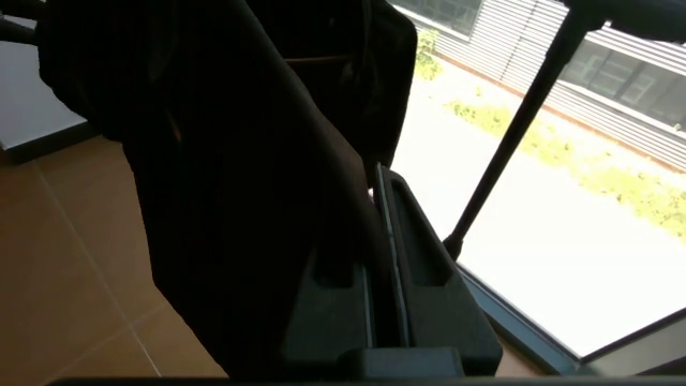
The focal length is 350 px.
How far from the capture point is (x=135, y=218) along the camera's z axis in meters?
1.468

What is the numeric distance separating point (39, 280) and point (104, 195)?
43.1cm

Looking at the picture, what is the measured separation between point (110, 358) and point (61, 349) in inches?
6.59

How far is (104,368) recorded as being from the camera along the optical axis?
3.585 feet

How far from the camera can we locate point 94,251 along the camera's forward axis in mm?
1366

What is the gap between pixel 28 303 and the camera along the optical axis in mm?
1204

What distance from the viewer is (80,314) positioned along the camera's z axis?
1198 millimetres

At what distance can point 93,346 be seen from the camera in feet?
3.725

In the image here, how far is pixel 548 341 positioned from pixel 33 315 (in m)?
1.852

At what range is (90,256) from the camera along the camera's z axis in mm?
1349

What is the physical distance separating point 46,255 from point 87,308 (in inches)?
12.64

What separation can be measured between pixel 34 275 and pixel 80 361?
42.8 cm

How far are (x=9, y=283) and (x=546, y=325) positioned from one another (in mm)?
2044

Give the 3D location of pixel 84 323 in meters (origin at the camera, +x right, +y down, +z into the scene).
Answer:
(-0.903, 0.455, 1.180)

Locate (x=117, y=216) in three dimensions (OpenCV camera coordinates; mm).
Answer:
(-986, 103, 1488)

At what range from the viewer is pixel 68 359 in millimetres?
1101

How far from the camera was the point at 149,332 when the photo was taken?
1187 millimetres

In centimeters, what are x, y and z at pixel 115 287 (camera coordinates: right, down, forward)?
(-85.7, 35.8, 127.9)
